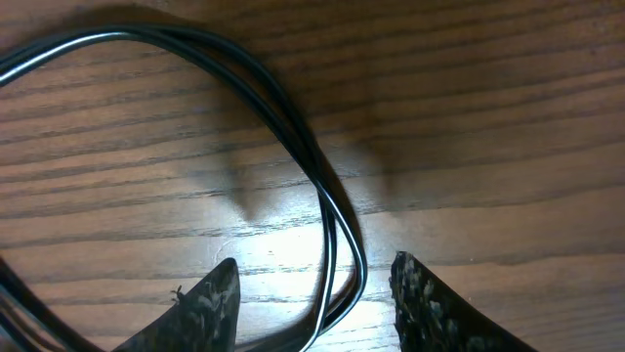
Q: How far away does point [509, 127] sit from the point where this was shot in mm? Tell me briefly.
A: About 106 millimetres.
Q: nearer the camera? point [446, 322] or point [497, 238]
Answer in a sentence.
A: Point [446, 322] is nearer the lens.
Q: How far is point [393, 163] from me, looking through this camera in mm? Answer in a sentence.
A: I'd say 110 millimetres.
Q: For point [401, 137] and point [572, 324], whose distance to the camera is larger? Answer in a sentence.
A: Point [572, 324], it's more distant.
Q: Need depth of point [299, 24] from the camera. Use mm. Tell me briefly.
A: Close to 94 millimetres.
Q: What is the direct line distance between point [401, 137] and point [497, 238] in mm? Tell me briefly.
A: Approximately 57 millimetres.
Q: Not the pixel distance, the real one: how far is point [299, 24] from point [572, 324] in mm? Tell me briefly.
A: roughly 166 millimetres
